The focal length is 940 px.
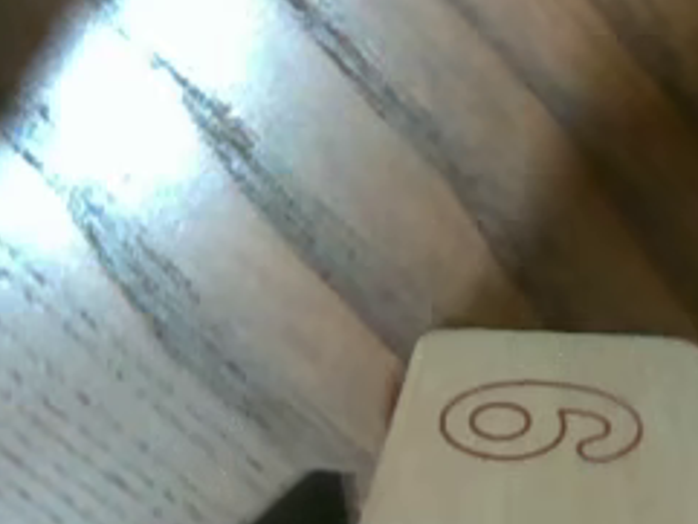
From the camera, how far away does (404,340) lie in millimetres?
101

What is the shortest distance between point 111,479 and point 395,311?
0.042 m

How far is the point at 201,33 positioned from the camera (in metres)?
0.091

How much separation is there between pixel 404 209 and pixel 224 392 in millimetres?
31

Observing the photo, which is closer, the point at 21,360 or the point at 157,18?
the point at 157,18

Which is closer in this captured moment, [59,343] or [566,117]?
[566,117]

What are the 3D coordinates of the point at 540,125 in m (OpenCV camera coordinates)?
(0.018, -0.013, 0.087)

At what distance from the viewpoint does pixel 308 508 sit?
0.283ft

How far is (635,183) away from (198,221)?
4.4 cm

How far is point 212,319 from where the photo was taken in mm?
105

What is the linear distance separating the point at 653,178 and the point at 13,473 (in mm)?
83

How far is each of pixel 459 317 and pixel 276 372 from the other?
0.071 ft

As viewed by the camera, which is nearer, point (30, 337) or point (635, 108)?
point (635, 108)

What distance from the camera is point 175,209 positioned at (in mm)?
100

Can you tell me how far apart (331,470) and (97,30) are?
0.054 meters

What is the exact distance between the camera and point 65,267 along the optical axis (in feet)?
0.349

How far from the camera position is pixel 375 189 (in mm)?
94

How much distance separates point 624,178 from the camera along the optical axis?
0.286ft

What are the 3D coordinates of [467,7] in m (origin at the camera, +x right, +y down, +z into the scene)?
(0.011, -0.023, 0.084)

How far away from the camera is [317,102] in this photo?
3.59 inches

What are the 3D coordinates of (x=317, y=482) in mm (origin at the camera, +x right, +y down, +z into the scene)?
(-2, 20, 92)
